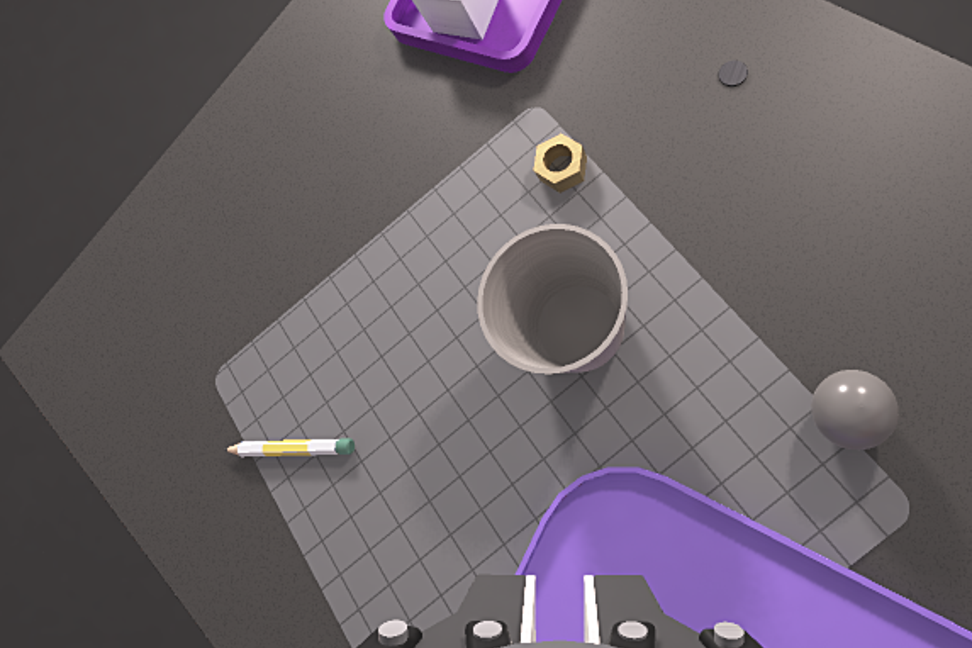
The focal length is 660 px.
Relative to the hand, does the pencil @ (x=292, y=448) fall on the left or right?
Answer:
left
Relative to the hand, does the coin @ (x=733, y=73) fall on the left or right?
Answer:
right
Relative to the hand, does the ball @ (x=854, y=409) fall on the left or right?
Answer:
right
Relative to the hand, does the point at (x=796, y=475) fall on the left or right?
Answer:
right
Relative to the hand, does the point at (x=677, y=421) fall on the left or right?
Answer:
right
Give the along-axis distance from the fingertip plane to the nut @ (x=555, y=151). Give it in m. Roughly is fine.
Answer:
about 0.35 m
